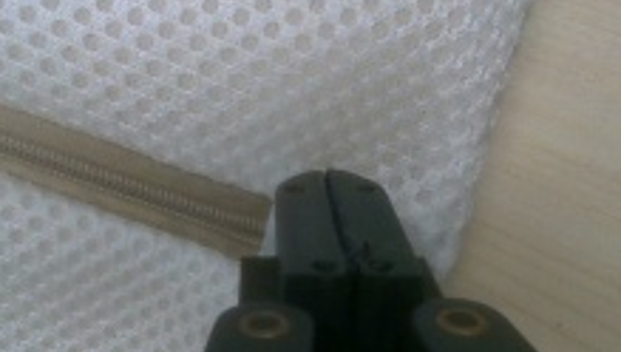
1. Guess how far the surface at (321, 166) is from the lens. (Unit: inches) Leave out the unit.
4.8
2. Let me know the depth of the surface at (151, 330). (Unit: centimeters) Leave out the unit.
13.1
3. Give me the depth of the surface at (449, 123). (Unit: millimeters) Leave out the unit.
131
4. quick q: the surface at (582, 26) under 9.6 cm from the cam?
no
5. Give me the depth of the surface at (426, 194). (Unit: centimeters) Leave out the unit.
13.1
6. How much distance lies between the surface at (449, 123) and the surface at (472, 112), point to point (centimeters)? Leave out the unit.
0.5
